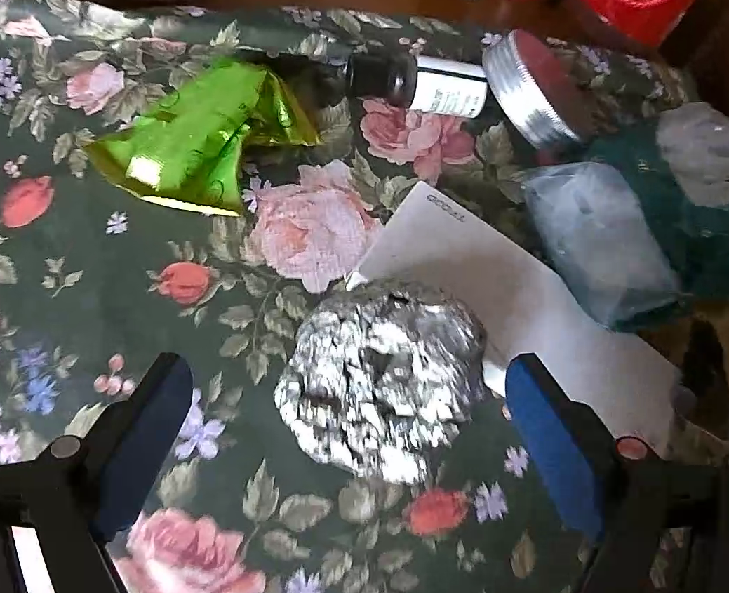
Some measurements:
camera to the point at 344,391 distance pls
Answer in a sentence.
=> The depth of the point at 344,391 is 0.118 m.
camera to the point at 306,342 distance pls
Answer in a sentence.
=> The depth of the point at 306,342 is 0.121 m.
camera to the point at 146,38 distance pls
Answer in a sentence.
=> The depth of the point at 146,38 is 0.144 m.
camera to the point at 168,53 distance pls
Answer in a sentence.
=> The depth of the point at 168,53 is 0.178 m.
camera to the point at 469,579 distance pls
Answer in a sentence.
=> The depth of the point at 469,579 is 0.133 m.
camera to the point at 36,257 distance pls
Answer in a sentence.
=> The depth of the point at 36,257 is 0.136 m.
